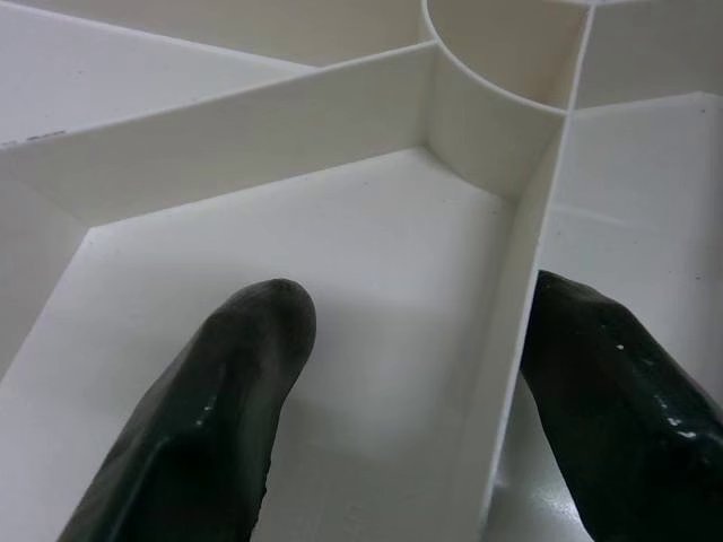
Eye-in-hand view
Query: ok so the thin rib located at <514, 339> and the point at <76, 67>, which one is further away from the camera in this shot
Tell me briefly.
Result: The point at <76, 67> lies farther out.
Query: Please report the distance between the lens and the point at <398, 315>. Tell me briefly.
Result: That's 4.5in.
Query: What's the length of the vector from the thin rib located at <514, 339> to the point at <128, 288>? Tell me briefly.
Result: Looks like 4.2in.
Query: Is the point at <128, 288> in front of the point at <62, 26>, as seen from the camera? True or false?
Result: true
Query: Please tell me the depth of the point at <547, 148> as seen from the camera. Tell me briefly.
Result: Approximately 4.0in.
